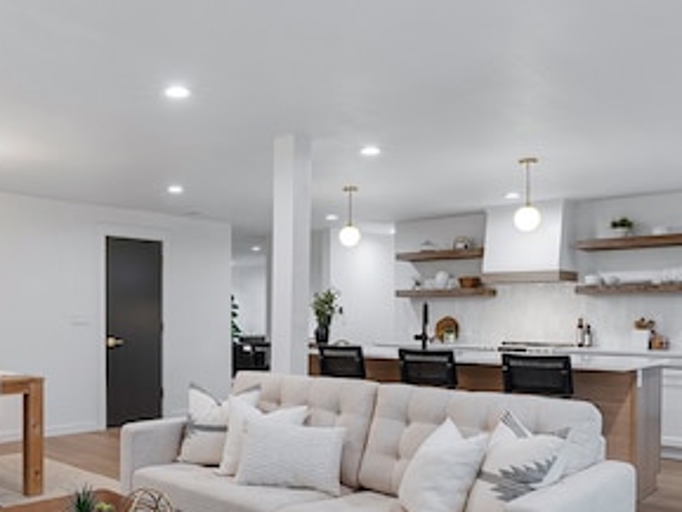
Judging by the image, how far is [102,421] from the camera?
7026mm

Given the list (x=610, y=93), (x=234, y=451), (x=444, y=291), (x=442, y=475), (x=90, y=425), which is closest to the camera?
(x=442, y=475)

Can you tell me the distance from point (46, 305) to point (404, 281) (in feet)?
14.3

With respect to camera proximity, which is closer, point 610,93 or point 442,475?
point 442,475

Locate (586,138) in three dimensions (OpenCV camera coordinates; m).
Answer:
(1.56, -0.74, 4.95)

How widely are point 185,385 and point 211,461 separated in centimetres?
475

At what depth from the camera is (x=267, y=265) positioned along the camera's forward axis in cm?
1218

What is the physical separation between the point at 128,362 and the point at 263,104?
4.37 m

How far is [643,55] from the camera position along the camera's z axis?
3.45m

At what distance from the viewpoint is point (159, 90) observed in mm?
3668

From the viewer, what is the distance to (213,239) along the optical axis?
333 inches

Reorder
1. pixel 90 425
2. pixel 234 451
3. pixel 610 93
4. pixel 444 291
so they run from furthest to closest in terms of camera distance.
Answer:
1. pixel 444 291
2. pixel 90 425
3. pixel 610 93
4. pixel 234 451

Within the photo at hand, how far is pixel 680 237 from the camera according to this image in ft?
22.5

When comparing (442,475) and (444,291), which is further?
(444,291)

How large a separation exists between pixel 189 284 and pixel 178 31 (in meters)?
5.44

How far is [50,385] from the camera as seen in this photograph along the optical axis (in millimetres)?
6577

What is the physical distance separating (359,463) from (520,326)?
509 centimetres

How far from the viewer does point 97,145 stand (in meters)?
4.71

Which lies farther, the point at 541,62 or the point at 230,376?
the point at 230,376

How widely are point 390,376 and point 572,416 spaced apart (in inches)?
120

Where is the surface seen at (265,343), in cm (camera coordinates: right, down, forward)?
(-115, 130, 1024)

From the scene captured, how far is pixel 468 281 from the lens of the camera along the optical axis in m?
8.12

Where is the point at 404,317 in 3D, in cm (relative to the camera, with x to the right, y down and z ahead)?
(74, 78, 882)
